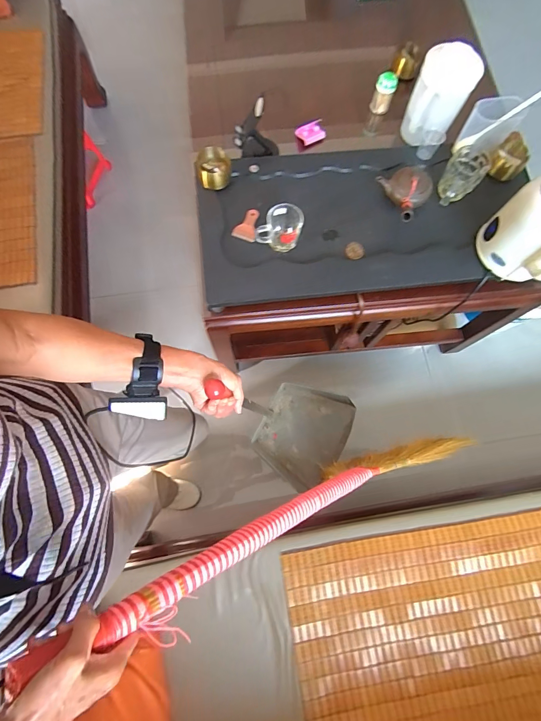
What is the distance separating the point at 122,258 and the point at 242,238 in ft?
2.650

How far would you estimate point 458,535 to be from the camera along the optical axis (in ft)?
2.557

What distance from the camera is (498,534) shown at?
0.787m

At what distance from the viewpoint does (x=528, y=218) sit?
2.242ft

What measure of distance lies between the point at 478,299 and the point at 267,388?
73.2 centimetres

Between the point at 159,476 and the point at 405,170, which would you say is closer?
the point at 405,170

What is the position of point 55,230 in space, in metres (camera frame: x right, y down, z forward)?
(-0.620, -0.373, 1.040)

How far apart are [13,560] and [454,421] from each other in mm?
1297

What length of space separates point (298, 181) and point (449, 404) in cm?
92.8

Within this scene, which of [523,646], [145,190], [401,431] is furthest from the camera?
[145,190]

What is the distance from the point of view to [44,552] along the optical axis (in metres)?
0.338

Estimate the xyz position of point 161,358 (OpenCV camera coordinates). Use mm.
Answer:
(-135, -2, 447)

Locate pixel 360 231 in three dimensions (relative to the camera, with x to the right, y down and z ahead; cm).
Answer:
(20.2, -28.8, 80.8)

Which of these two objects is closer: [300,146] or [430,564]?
[430,564]

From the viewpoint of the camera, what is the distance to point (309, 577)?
75.5 cm

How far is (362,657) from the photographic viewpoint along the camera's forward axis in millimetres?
729

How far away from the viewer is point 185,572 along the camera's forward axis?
0.413 meters

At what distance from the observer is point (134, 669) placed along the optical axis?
636 mm

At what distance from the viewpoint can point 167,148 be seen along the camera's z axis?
161.4cm

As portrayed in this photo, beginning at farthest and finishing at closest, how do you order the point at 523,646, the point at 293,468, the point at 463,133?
the point at 293,468 > the point at 463,133 > the point at 523,646

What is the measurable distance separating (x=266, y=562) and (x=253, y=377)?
650 mm

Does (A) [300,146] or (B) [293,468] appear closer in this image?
(A) [300,146]

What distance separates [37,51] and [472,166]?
3.988 ft
